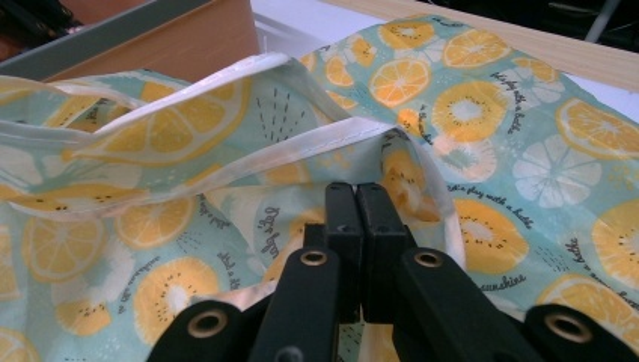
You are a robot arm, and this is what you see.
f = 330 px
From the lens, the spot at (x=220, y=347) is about 5.3 cm away.
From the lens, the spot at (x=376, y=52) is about 28.2 cm away.
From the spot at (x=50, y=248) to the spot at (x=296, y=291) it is 17.8 cm.
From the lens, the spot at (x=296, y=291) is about 6.2 cm away.
